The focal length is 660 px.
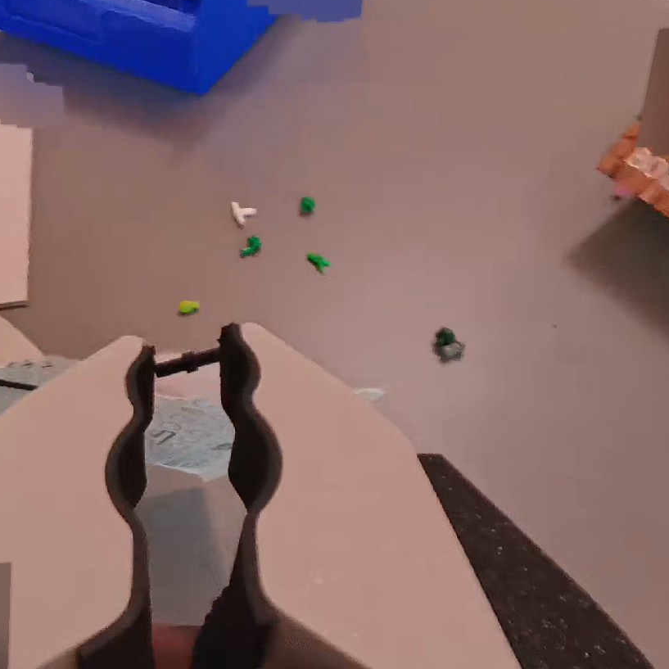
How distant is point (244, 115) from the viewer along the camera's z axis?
1.322ft

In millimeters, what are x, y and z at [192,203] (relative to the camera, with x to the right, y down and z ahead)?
(-79, -68, 348)

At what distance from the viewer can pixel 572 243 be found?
1.170 ft

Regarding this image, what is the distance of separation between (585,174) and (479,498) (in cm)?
33.7

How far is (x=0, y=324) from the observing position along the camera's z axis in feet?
0.589

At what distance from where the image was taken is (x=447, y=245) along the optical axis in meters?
0.347

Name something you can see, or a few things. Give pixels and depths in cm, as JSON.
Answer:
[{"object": "small black pin", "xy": [190, 358], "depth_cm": 14.9}, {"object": "blue bin", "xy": [94, 16], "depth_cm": 37.5}, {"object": "grey table", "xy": [520, 458], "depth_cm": 27.3}]

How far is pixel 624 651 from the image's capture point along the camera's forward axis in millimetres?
73

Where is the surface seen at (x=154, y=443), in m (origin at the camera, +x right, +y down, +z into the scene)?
(-0.054, 0.032, 0.185)

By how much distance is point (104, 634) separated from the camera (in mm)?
63

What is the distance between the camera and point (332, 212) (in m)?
0.355

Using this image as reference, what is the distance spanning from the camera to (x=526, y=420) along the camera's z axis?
0.937 ft
